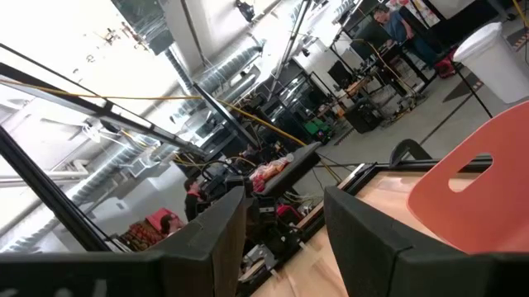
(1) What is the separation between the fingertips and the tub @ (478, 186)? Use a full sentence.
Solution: The tub @ (478, 186) sits 31.6 cm from the gripper's fingertips.
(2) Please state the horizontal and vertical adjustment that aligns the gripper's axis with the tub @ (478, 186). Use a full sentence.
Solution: The alignment correction needed for the tub @ (478, 186) in the tool frame is 24.2 cm right and 9.3 cm down.
